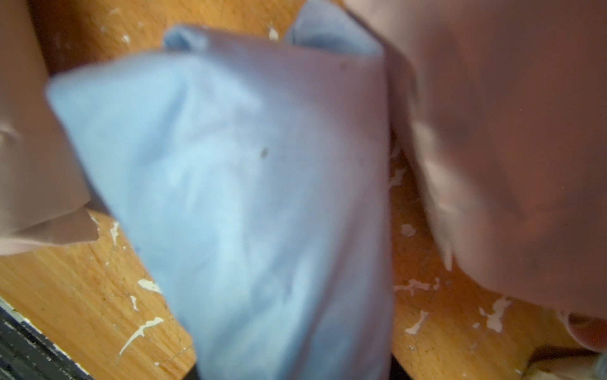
> Pixel (73, 201) is how far from the camera? Answer in a sentence.
That's 8.5 cm.
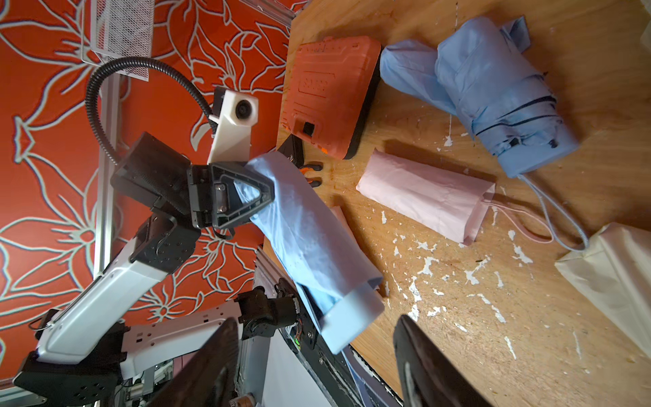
> Pixel (514, 107) is how far from the camera? Answer in a sentence.
That's 21.2 cm.
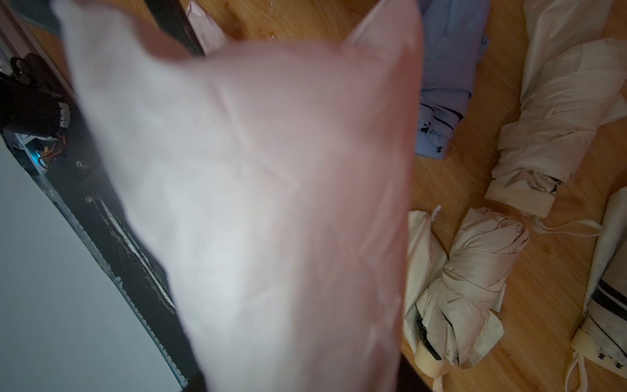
> Pixel (467, 185) is how far from the camera? Answer in a sentence.
That's 27.5 cm.
